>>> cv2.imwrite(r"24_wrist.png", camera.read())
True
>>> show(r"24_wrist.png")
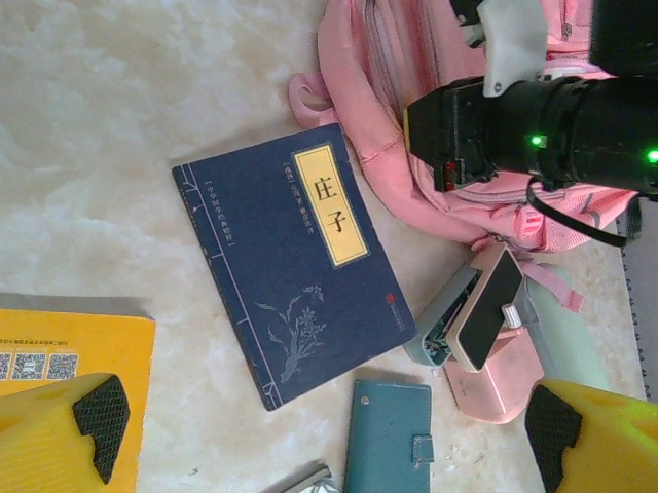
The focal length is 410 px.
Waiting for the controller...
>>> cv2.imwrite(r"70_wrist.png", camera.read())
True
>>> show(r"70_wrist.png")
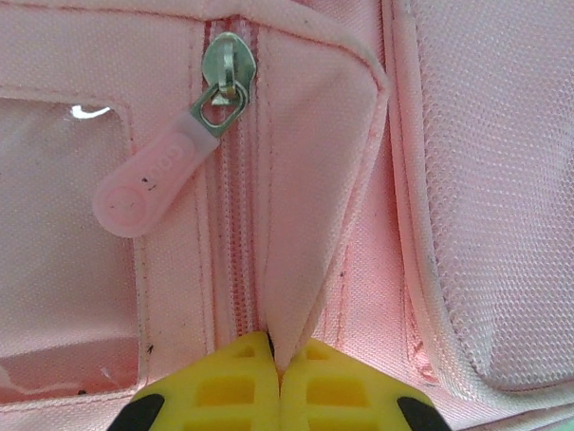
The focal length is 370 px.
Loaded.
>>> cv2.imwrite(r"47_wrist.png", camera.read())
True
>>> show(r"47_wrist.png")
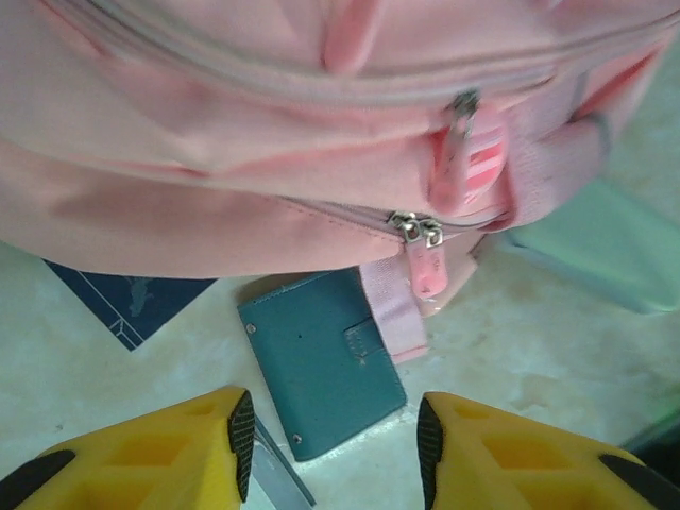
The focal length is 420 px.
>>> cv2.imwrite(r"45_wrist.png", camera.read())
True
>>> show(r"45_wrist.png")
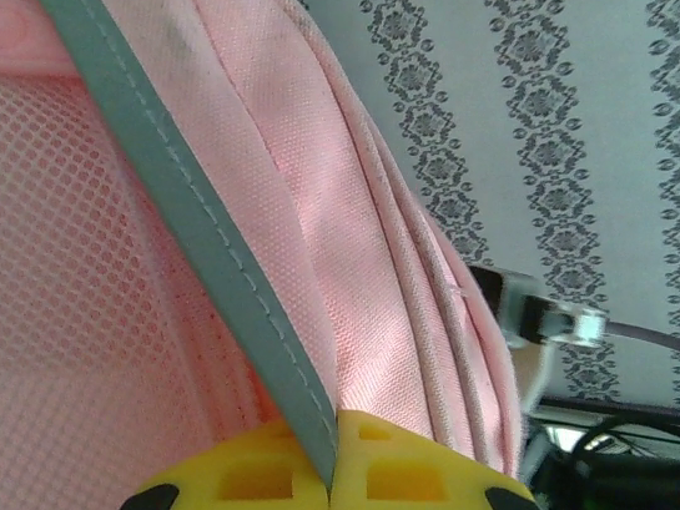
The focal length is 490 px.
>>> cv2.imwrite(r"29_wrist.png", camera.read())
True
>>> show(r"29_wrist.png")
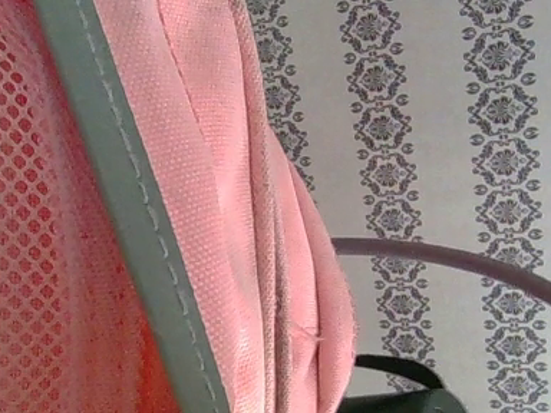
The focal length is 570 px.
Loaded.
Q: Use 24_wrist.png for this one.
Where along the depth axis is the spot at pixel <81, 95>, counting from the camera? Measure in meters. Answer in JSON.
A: {"result_m": 0.264}
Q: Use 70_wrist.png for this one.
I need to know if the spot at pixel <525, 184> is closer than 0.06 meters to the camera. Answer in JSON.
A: {"result": false}
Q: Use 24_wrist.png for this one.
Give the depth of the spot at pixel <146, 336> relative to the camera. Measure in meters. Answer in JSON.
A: {"result_m": 0.242}
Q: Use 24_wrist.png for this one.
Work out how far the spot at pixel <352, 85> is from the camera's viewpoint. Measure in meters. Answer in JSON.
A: {"result_m": 0.330}
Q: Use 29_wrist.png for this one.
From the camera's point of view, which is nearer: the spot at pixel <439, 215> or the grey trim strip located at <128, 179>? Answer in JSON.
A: {"result": "grey trim strip located at <128, 179>"}
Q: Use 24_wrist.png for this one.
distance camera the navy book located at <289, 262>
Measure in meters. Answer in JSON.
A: {"result_m": 0.303}
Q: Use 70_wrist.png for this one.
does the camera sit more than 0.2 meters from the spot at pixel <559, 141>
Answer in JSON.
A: {"result": false}
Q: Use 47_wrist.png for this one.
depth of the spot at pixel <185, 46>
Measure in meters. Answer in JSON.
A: {"result_m": 0.115}
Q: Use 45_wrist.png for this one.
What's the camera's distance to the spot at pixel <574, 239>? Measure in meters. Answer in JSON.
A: {"result_m": 0.597}
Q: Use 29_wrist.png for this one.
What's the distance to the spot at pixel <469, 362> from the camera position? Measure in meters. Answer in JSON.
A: {"result_m": 0.769}
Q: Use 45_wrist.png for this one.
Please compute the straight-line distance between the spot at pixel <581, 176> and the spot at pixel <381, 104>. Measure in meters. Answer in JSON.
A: {"result_m": 0.246}
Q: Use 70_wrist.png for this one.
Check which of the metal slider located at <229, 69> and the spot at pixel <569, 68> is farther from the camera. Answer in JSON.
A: {"result": "spot at pixel <569, 68>"}
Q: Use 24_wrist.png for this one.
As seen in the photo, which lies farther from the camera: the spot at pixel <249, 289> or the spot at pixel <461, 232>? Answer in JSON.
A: {"result": "spot at pixel <461, 232>"}
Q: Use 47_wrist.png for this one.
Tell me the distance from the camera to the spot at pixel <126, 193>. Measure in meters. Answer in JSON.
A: {"result_m": 0.155}
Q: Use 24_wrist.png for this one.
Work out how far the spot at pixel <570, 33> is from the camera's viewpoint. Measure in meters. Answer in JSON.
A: {"result_m": 0.433}
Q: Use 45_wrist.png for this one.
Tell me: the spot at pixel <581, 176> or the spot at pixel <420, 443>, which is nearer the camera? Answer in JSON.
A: {"result": "spot at pixel <420, 443>"}
